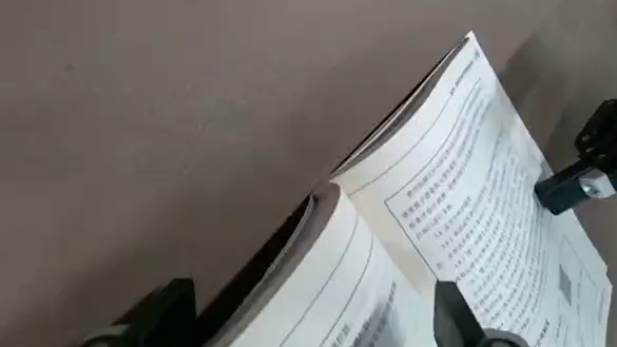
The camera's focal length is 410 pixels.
The side offset from the fingertips to the book located at [432, 201] works out to 0.055 meters right.
The along-axis distance from the fingertips to the book located at [432, 201] works out to 0.058 meters.
